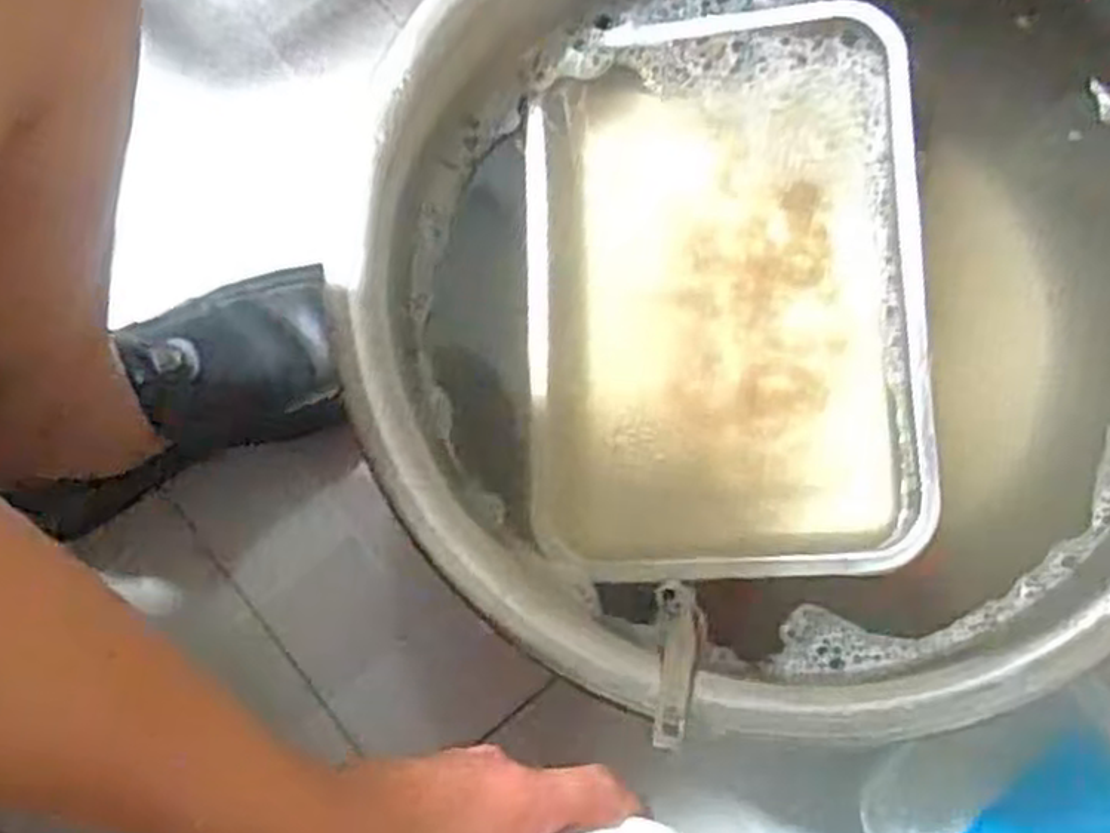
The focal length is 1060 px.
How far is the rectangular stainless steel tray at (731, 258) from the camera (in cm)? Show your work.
Edge pixels: (746, 10), (746, 582)
Physical size ≈ 31.2 cm
Size in pixels = 582 - 10 = 572 px
Depth = focal length · physical size / size in pixels = 1060 · 31.2 / 572 = 57.8 cm
